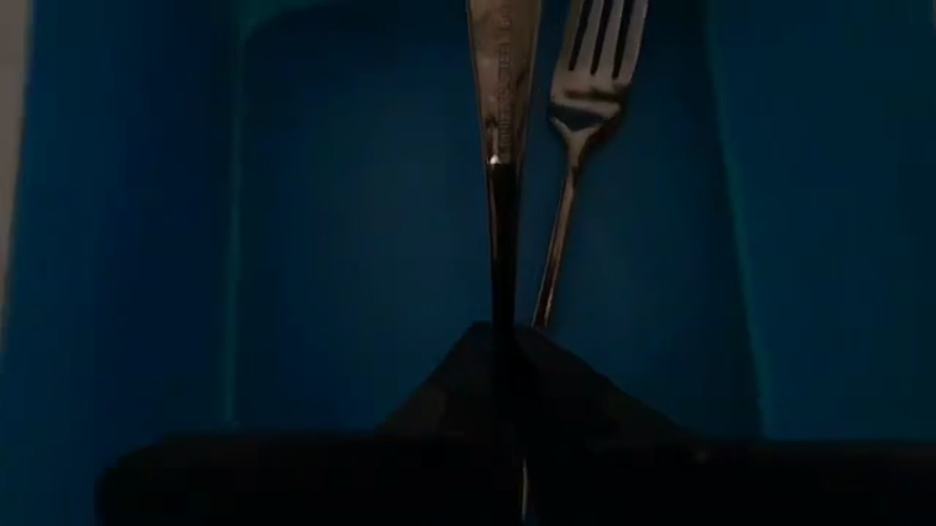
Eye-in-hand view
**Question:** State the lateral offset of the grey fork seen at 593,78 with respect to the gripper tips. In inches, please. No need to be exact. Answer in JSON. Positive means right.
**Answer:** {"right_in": 1}

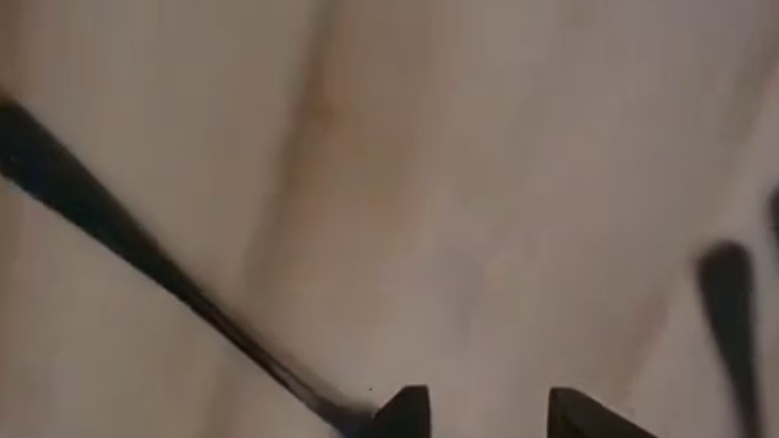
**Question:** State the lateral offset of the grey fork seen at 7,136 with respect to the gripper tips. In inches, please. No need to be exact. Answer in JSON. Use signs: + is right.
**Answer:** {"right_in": -5}

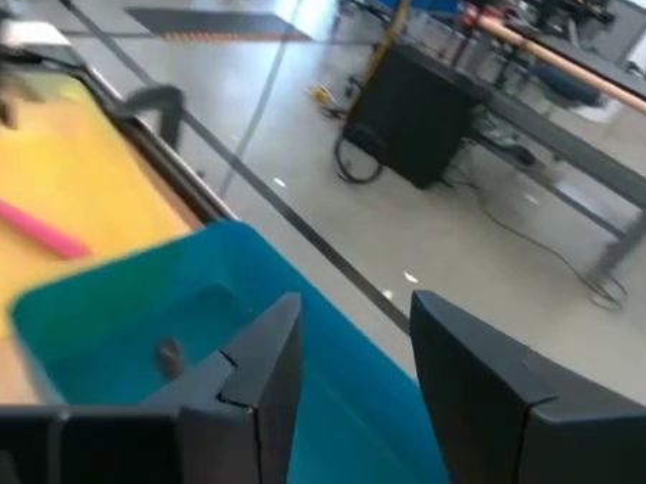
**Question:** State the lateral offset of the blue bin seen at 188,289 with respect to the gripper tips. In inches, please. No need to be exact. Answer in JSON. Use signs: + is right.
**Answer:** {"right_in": -5}

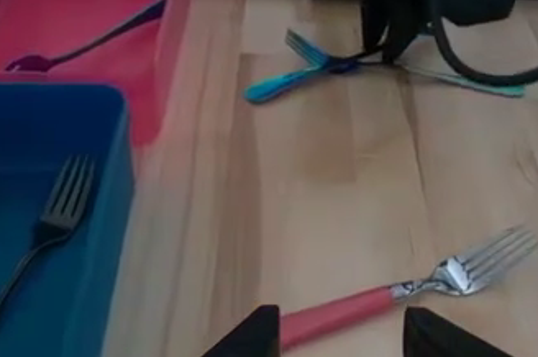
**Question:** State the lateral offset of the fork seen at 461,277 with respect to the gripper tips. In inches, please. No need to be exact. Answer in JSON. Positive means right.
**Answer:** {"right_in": 3}

